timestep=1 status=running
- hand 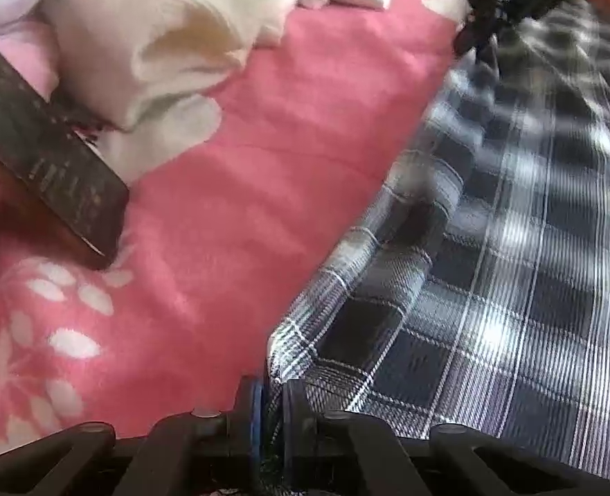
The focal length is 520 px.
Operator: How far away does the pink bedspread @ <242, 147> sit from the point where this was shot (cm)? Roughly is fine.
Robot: 28
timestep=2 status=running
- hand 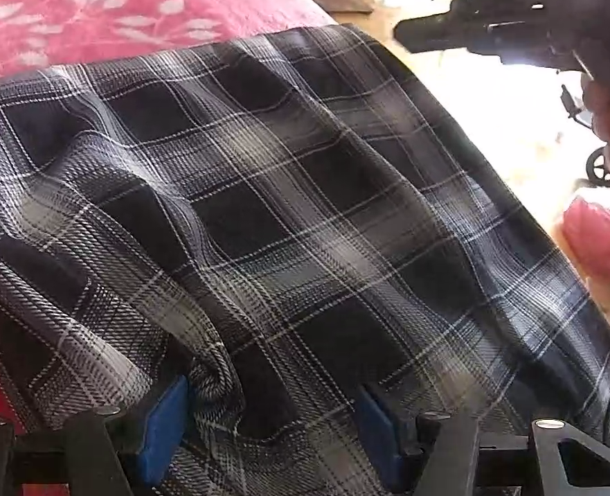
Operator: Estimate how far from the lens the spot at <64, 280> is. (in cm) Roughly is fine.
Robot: 15
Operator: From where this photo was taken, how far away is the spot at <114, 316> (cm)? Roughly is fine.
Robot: 14
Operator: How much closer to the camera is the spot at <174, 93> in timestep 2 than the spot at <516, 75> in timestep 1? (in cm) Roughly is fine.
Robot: 13
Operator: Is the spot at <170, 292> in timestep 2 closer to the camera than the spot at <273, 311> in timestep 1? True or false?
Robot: true
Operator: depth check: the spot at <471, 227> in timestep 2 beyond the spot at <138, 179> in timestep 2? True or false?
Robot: true
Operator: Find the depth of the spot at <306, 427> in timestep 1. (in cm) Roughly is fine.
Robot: 10
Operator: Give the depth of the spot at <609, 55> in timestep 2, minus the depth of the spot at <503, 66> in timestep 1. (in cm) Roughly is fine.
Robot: -16
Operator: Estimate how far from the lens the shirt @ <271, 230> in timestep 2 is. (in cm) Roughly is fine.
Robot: 20
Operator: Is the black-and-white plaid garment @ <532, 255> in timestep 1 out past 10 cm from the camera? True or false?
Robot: true
